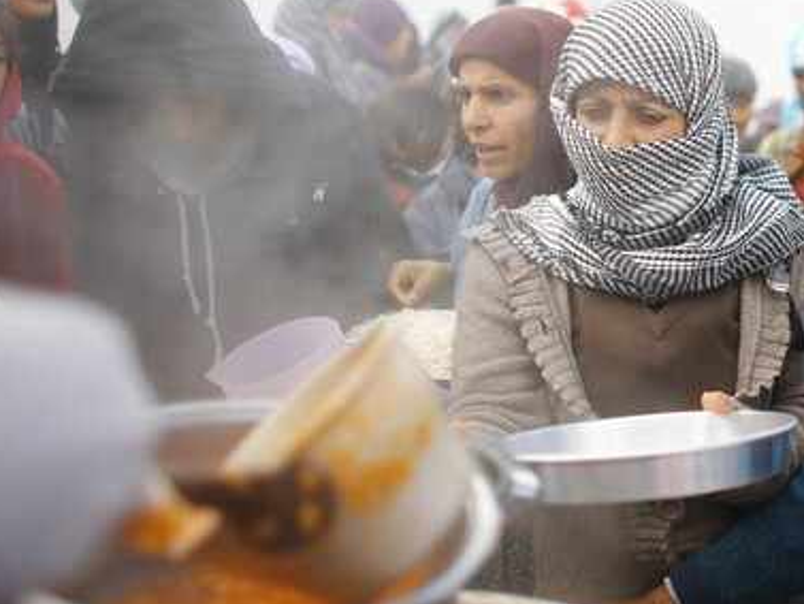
The depth at the metal tray at (651, 455) is 1.3 m.
The camera sees the bowl of white rice at (419, 336) at a depth of 2.1 m.
Weighing the point at (683, 173) against the point at (286, 141) for camera distance, the nearer is the point at (683, 173).
